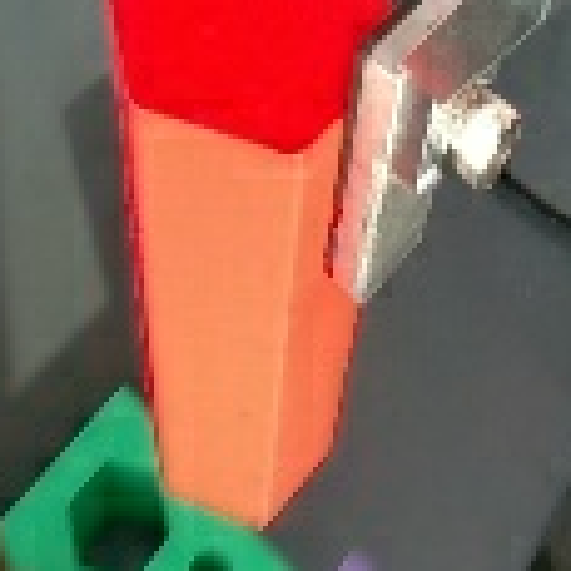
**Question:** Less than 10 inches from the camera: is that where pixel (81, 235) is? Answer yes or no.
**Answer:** No

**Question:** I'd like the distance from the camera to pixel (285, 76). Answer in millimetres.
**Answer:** 118 millimetres

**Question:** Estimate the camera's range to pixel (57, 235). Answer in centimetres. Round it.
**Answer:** 43 centimetres

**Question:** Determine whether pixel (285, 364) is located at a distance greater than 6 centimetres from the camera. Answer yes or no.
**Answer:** Yes

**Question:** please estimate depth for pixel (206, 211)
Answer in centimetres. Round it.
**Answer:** 12 centimetres

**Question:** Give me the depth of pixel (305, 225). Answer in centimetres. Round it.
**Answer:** 12 centimetres

